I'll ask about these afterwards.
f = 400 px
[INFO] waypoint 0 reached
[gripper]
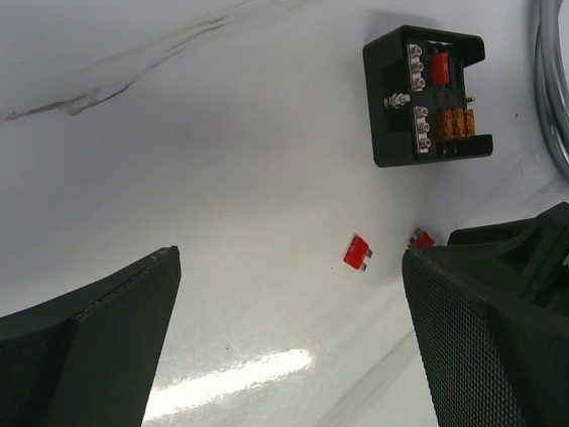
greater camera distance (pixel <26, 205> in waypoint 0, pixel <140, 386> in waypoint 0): Pixel <26, 205> in waypoint 0.
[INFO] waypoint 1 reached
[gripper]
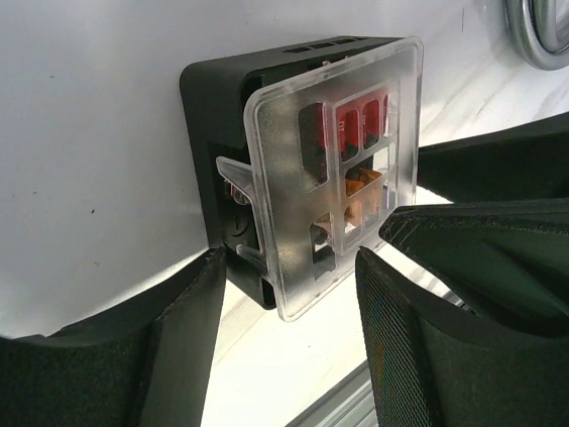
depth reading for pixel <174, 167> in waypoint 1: 136 mm.
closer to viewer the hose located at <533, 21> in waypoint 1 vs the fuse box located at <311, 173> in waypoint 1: The fuse box.
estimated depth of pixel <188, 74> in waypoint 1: 122 mm.
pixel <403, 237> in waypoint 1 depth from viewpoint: 146 mm.
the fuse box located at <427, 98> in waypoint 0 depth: 257 mm.
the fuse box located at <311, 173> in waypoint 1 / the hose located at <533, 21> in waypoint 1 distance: 246 mm.
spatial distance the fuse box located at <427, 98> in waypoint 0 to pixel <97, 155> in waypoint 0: 202 mm.
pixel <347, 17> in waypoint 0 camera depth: 254 mm.
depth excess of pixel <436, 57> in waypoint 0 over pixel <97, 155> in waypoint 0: 72 mm.
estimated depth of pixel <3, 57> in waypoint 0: 163 mm.
